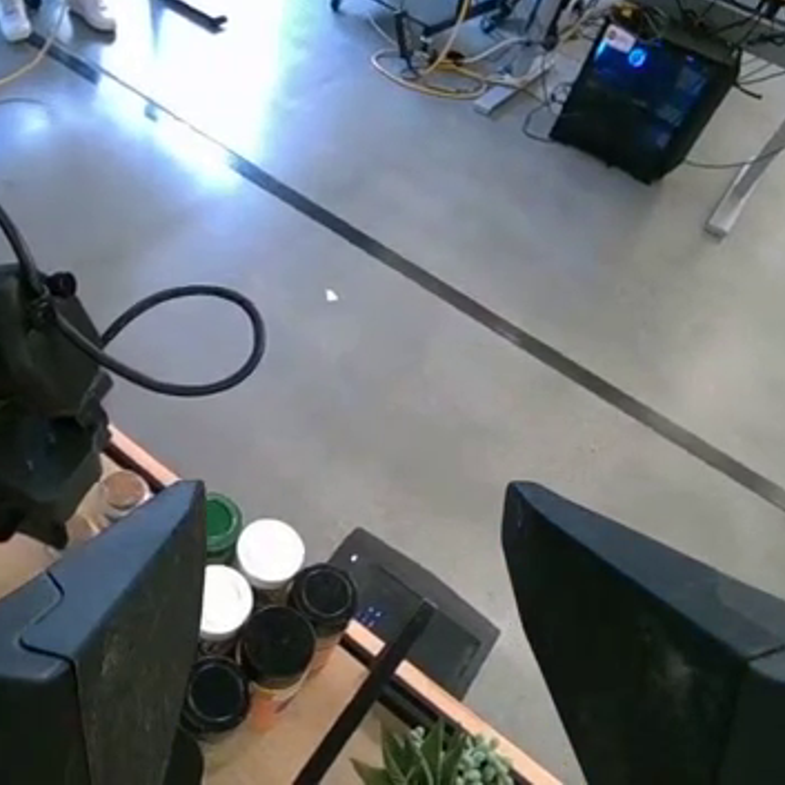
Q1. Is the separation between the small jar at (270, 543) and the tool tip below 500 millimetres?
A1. yes

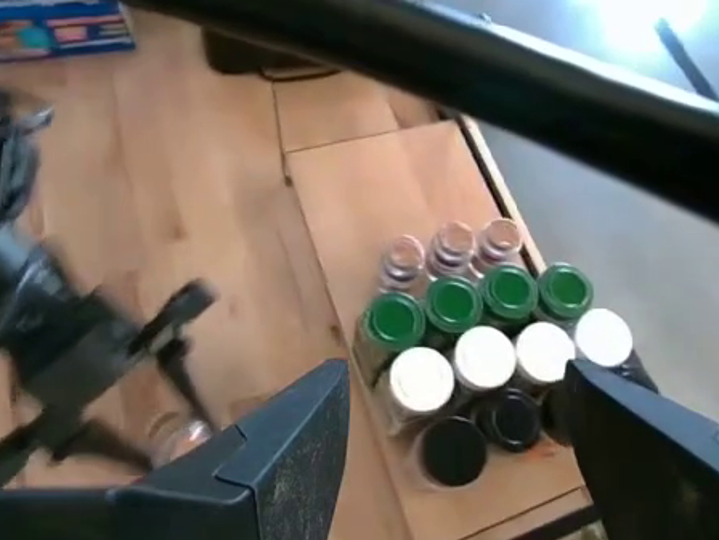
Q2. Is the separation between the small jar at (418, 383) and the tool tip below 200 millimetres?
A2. no

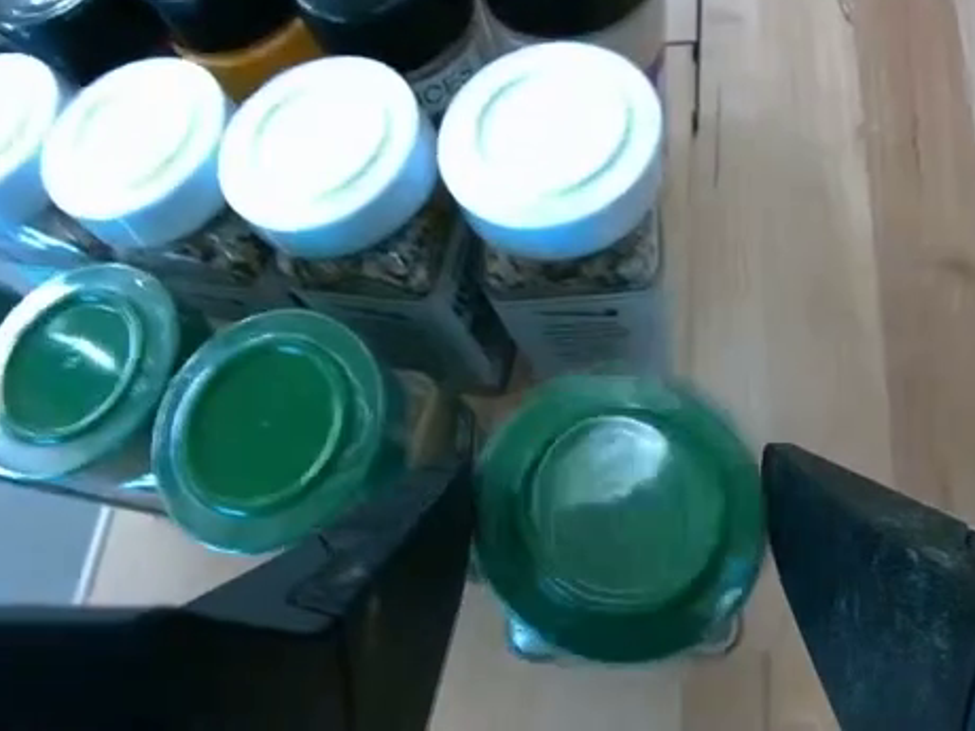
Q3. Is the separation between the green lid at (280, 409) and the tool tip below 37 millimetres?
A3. no

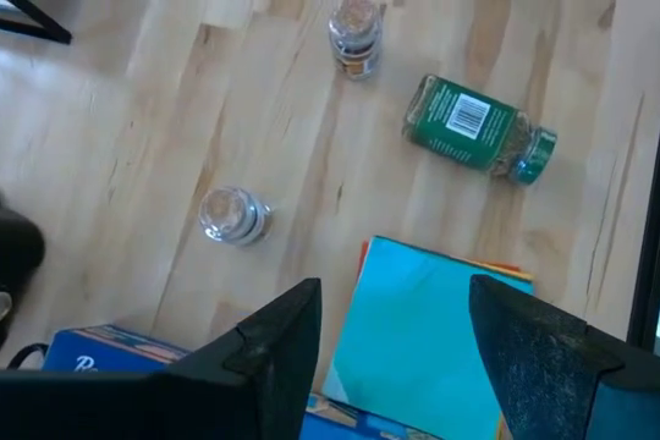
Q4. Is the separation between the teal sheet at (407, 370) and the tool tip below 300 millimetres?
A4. yes

